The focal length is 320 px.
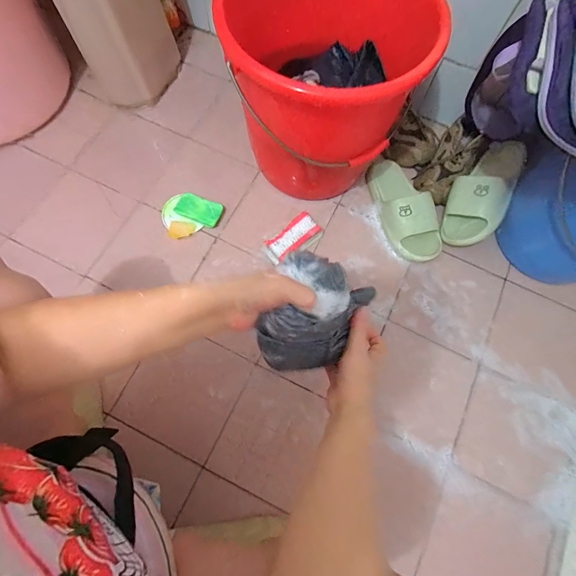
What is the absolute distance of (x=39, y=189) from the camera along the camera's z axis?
2.404 ft

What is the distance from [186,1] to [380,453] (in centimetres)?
110.9

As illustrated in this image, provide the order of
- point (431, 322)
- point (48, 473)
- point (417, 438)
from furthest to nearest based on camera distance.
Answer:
point (431, 322) > point (417, 438) > point (48, 473)

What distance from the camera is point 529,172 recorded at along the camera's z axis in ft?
2.074

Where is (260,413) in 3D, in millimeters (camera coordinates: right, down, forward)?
(-52, 236, 611)

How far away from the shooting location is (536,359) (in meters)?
0.657

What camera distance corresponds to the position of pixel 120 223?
0.713 metres

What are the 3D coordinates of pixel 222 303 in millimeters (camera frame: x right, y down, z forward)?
(-65, 15, 322)

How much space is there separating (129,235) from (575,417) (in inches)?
37.59

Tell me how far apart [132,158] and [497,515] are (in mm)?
1027

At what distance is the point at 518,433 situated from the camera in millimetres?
611

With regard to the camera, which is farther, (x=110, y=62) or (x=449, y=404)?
(x=110, y=62)

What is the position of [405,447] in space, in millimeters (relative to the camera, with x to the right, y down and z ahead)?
(216, 292, 593)

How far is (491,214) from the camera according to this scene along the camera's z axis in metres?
0.646

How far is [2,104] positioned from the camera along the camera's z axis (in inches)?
26.12

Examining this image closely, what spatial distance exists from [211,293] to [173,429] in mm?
408

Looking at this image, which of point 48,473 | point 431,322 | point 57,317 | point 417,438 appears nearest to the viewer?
point 48,473

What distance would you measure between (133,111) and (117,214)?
28.2cm

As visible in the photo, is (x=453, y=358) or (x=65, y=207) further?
(x=65, y=207)

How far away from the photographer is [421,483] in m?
0.567

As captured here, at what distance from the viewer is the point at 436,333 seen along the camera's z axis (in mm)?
660

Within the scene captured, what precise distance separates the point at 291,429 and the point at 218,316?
360 millimetres
